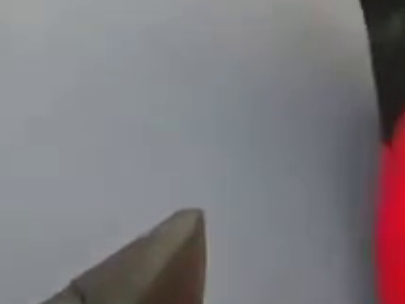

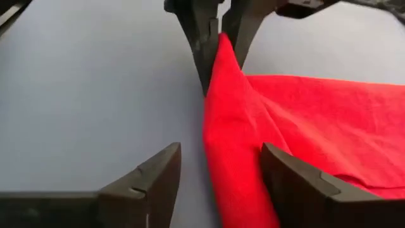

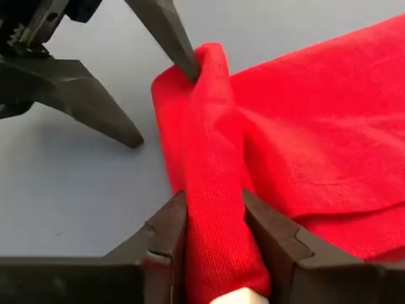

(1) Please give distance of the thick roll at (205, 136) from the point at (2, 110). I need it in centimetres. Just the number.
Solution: 12.9
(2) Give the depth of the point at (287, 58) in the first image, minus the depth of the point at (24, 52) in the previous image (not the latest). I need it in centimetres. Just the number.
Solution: 8.9
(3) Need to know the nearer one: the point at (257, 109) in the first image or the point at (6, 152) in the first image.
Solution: point at (6, 152) in the first image
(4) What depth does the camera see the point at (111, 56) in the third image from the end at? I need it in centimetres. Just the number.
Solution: 19.4
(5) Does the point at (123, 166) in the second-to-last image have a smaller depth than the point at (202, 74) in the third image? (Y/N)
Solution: Y
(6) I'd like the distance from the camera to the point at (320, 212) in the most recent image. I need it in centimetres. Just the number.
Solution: 10.9
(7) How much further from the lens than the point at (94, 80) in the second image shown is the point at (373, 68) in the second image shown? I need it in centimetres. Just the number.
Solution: 13.4
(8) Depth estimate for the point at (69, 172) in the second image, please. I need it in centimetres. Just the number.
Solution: 9.5
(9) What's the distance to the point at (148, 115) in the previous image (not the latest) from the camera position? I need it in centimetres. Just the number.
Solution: 12.8
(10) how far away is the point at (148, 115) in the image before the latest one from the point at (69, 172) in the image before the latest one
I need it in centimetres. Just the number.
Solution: 5.1
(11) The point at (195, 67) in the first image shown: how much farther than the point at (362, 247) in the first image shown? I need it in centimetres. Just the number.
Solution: 3.2
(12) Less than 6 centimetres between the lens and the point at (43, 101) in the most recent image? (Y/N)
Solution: N
